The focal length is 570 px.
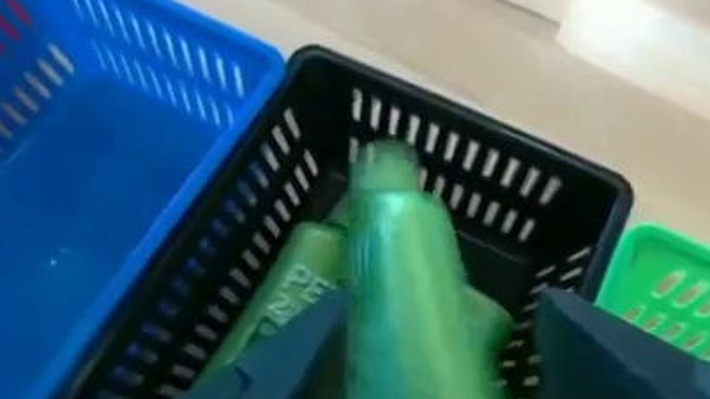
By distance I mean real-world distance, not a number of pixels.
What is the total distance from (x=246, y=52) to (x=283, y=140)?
0.030m

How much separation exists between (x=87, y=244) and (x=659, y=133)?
0.229 m

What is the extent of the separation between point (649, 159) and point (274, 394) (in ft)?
0.679

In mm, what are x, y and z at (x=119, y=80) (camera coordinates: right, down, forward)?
(-96, -48, 246)

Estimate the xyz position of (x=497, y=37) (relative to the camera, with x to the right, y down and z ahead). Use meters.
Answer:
(0.063, -0.072, 0.253)

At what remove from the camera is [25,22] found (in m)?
0.223

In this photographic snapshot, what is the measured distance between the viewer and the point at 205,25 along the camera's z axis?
19.0 cm

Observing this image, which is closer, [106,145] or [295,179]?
[295,179]

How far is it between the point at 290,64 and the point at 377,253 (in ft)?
0.222

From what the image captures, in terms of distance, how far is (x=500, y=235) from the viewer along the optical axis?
0.202 m

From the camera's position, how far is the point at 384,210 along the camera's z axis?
164 mm

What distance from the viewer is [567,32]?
0.253 m

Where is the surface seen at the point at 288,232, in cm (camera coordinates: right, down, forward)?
(-2.3, 1.2, 21.0)

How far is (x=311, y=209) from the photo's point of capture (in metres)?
0.219

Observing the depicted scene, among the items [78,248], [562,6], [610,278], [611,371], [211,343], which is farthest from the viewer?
[562,6]

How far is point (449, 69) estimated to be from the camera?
0.248 meters

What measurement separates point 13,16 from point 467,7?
18.0 centimetres

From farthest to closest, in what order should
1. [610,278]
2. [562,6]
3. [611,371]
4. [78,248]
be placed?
[562,6] > [78,248] > [610,278] > [611,371]

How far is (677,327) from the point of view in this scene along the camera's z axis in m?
0.175

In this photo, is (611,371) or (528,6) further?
(528,6)

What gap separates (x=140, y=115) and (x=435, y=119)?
0.417 feet

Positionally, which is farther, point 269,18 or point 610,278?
point 269,18

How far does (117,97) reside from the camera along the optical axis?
24.4cm
